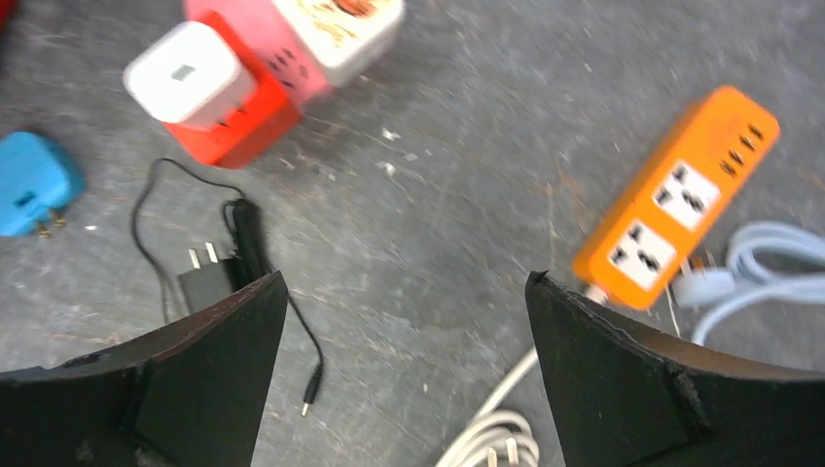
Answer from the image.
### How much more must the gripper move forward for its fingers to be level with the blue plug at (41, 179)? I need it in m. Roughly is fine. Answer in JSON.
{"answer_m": 0.13}

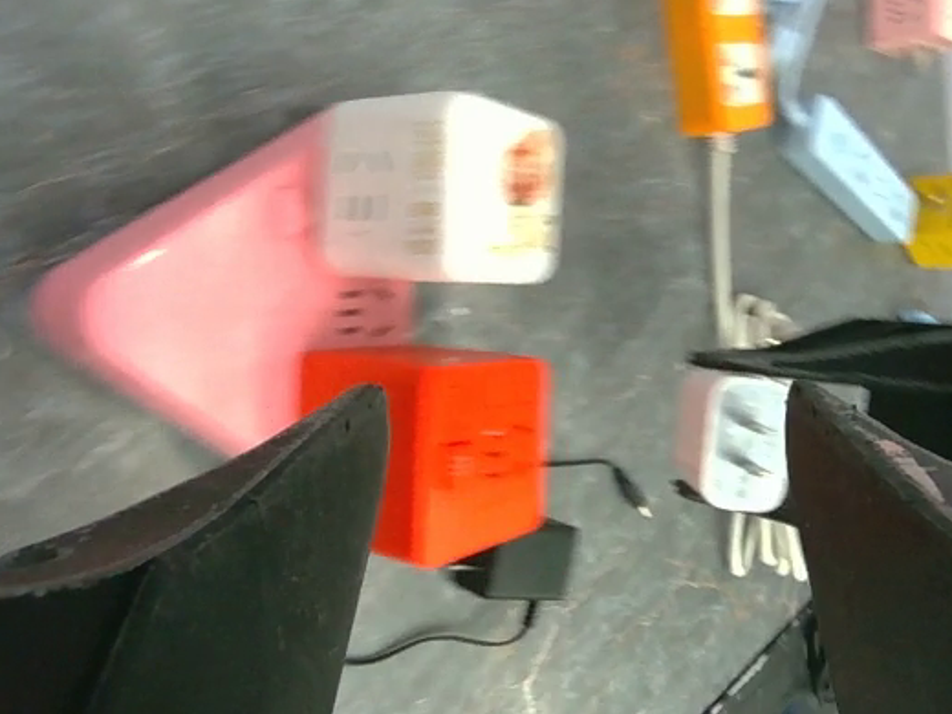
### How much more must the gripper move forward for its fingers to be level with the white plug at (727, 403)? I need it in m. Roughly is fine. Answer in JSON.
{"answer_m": 0.05}

